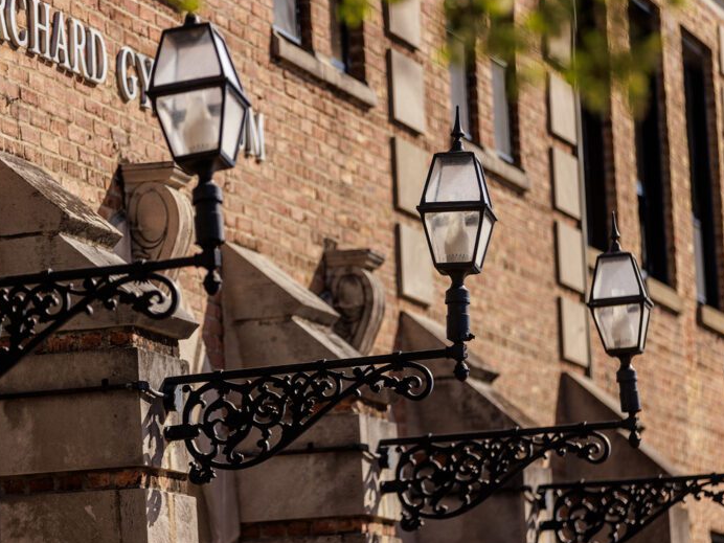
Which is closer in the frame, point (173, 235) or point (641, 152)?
point (173, 235)

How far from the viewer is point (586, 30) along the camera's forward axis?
42.3ft

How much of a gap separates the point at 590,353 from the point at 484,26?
20.0m

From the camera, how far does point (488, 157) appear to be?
28.5 m

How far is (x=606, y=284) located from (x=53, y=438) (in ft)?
19.3

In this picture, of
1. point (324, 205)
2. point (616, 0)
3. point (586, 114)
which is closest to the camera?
point (616, 0)

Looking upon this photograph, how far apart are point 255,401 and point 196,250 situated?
12.7ft

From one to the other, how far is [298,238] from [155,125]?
9.14 ft

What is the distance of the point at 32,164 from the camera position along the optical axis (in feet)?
59.5

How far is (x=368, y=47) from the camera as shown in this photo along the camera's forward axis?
25.9 meters

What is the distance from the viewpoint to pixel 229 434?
20159 mm

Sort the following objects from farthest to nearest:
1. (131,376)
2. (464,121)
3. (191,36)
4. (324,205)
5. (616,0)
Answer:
(464,121)
(324,205)
(131,376)
(191,36)
(616,0)

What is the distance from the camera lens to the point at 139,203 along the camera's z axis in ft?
64.4

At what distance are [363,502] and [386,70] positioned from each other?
603 cm

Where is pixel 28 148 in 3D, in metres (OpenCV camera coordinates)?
(-1.44, -0.53, 18.25)

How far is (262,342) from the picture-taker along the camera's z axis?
837 inches

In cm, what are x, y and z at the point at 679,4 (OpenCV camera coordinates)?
(88, -74, 1168)

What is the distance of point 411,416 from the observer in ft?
85.0

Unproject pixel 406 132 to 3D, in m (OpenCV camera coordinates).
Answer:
(0.28, -0.88, 26.64)

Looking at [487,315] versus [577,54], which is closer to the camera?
[577,54]

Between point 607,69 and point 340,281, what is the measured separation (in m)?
12.0

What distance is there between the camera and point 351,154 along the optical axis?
24.9m
